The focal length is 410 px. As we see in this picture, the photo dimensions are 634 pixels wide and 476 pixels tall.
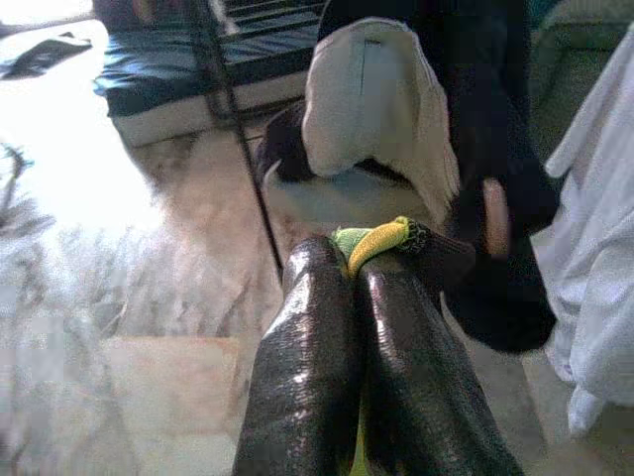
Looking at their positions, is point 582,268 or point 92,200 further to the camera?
point 92,200

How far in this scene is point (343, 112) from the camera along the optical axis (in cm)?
27.3

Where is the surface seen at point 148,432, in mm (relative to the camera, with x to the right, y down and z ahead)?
(-337, 384, 776)

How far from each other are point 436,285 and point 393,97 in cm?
19.8

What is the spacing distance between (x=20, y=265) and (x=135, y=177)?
0.411m

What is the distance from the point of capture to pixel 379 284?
71 millimetres

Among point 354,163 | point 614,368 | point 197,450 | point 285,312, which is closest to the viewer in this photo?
point 285,312

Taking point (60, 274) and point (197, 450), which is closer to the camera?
point (197, 450)

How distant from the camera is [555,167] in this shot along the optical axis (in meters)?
0.781

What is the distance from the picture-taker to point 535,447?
28.69 inches

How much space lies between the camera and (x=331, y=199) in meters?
0.335

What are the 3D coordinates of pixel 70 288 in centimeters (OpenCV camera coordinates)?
(-63.5, 13.5, 101.4)

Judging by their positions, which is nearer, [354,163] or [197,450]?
[354,163]

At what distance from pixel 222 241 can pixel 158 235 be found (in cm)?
18.7

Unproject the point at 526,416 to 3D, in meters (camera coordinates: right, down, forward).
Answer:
(0.391, 0.346, 0.765)

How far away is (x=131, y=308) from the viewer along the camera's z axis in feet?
3.163

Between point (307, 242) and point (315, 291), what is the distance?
0.059ft

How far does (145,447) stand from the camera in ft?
2.489

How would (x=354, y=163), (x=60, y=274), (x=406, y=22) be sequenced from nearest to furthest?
1. (x=406, y=22)
2. (x=354, y=163)
3. (x=60, y=274)

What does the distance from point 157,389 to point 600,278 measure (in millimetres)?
813

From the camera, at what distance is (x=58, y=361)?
2.892ft

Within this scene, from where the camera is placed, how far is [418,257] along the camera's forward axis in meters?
0.083

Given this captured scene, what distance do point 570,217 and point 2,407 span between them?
3.959ft
